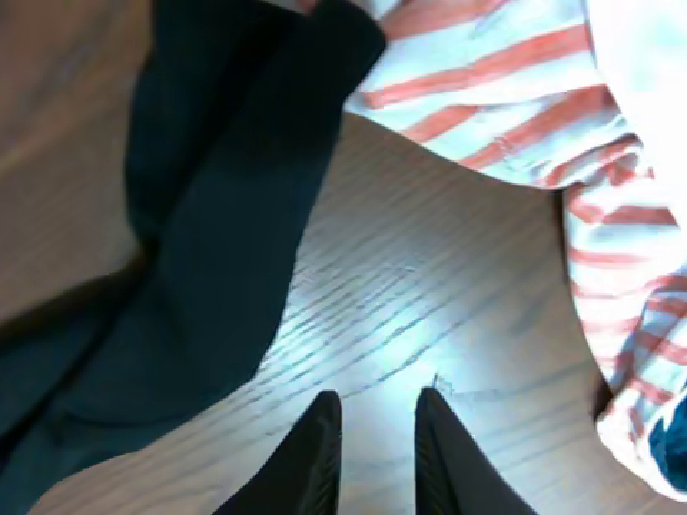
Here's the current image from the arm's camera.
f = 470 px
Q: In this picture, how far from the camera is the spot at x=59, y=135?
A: 17.7 cm.
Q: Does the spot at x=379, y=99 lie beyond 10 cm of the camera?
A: Yes.
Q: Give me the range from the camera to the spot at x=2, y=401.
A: 21.9 cm.
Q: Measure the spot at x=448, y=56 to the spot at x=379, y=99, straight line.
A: 2.4 cm.
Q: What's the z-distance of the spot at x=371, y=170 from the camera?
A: 18.8 cm.
